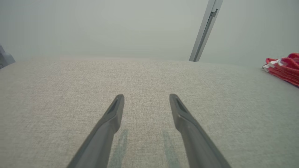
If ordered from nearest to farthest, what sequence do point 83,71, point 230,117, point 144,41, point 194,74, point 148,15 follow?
point 230,117 < point 83,71 < point 194,74 < point 148,15 < point 144,41

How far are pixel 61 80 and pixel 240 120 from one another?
11.80 inches

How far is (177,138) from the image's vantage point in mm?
132

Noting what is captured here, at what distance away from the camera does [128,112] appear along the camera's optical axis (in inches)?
6.09

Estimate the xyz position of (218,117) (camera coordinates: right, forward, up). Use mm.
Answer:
(99, 161, -41)

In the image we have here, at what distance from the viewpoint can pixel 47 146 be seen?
11.2 centimetres

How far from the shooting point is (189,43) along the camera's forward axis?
592 mm

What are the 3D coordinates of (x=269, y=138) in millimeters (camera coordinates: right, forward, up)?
(158, 141, -65)

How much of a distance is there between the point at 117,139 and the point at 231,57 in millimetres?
793

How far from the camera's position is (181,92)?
200 mm

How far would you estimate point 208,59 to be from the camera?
0.670 meters

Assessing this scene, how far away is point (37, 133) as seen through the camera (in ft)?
0.399

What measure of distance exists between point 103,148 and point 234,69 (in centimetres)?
39.0

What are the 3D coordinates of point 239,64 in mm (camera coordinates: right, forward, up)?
(558, 695, 158)

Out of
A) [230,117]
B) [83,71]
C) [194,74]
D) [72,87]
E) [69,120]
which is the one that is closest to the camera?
[69,120]

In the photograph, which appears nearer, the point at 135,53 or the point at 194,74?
the point at 194,74

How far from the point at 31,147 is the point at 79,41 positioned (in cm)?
56.2

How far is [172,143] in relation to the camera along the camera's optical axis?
12.7 centimetres

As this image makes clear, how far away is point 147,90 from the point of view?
0.196 meters

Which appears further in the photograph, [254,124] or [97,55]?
[97,55]

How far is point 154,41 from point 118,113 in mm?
553

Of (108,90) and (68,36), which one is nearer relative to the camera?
(108,90)

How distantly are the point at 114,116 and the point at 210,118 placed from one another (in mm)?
138
